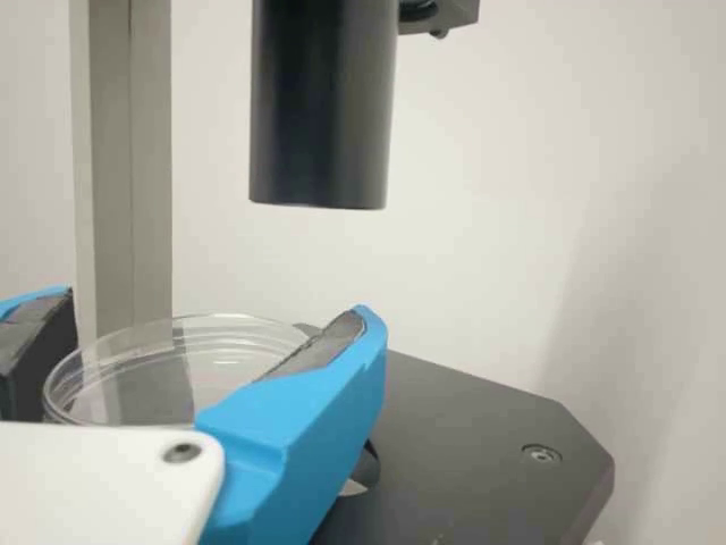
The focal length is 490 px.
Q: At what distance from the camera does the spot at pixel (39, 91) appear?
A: approximately 74.4 centimetres
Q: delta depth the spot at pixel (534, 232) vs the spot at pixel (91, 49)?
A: approximately 16.5 centimetres
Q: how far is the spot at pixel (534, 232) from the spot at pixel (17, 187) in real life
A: approximately 78.8 centimetres
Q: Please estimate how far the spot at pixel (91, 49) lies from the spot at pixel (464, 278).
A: approximately 30.6 centimetres
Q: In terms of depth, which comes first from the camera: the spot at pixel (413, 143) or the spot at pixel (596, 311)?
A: the spot at pixel (596, 311)
